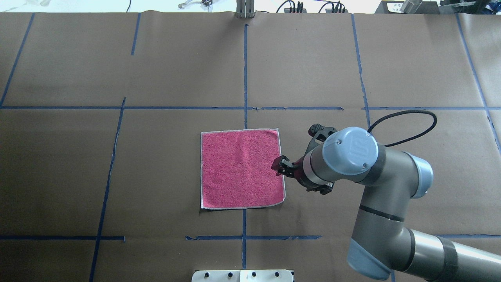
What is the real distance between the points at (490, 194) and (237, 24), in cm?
98.3
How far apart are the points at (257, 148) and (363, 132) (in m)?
0.436
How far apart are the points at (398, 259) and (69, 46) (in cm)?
116.4
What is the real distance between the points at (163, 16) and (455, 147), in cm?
109.8
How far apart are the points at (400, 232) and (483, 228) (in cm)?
51.8
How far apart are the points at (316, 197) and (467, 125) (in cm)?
56.4
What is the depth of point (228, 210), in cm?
78.2
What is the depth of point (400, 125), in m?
0.883
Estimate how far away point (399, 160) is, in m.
0.461
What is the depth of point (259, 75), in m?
0.944
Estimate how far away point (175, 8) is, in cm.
119.4
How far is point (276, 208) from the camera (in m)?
0.788
